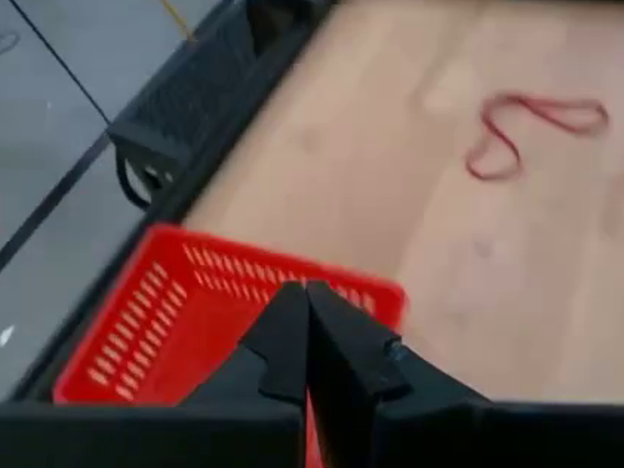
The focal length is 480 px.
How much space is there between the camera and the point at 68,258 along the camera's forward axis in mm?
1401

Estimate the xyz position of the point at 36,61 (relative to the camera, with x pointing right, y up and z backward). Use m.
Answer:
(-1.278, 0.802, -2.085)

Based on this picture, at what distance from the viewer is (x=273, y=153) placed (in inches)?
14.67

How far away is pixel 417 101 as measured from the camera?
38.0cm

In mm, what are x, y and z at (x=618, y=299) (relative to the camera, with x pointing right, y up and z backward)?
(164, -35, -275)

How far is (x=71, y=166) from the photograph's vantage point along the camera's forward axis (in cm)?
163.6

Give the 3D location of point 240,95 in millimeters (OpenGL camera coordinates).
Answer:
(-60, 115, -395)

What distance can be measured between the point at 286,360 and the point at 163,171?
2.695ft

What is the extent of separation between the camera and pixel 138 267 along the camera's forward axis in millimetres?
265

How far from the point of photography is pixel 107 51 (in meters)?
2.056

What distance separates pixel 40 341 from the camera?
1255mm

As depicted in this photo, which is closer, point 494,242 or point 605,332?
point 605,332

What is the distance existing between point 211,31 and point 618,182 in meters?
0.843

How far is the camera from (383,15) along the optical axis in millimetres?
448

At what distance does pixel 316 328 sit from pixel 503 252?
243 millimetres

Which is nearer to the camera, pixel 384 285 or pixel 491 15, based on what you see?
pixel 384 285

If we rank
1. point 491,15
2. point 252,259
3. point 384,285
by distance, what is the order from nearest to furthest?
point 384,285 → point 252,259 → point 491,15

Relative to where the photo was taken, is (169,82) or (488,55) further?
(169,82)

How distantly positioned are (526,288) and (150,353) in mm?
222

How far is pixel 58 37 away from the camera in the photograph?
7.218 feet

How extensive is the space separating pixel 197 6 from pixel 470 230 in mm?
2217

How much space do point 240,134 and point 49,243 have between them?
51.87 inches

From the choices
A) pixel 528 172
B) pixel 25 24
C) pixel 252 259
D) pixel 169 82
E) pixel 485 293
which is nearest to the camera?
pixel 252 259
